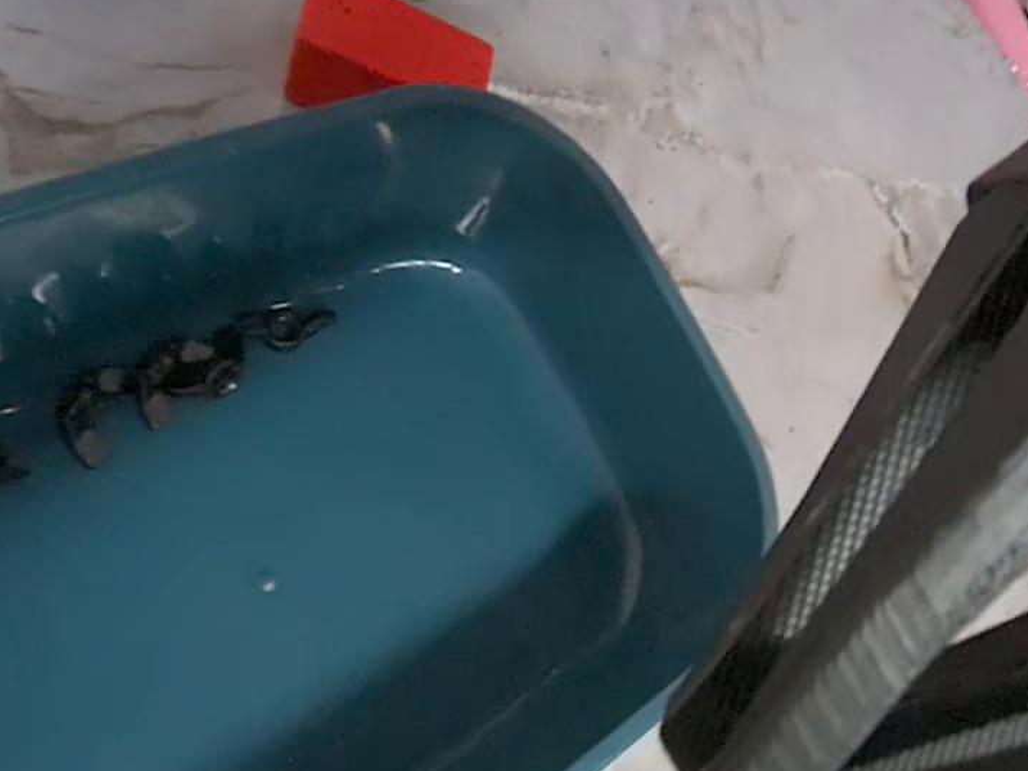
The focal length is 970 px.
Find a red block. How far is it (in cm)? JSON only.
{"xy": [383, 42], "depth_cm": 29.2}
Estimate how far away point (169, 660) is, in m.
0.248
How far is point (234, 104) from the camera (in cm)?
29.6
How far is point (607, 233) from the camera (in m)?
0.274
